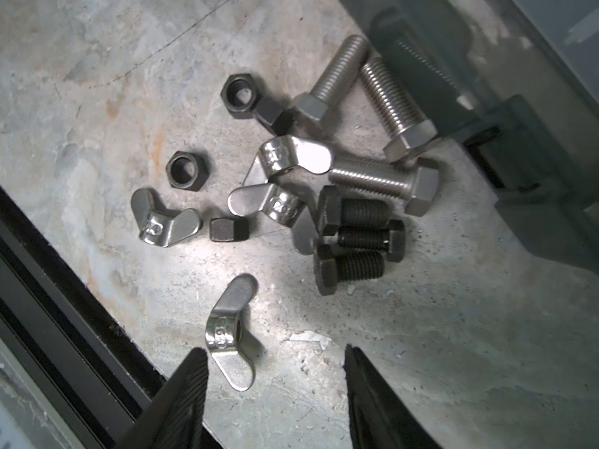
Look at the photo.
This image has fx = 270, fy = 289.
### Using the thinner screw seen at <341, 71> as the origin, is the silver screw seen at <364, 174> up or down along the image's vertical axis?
Down.

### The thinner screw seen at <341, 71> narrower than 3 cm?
Yep.

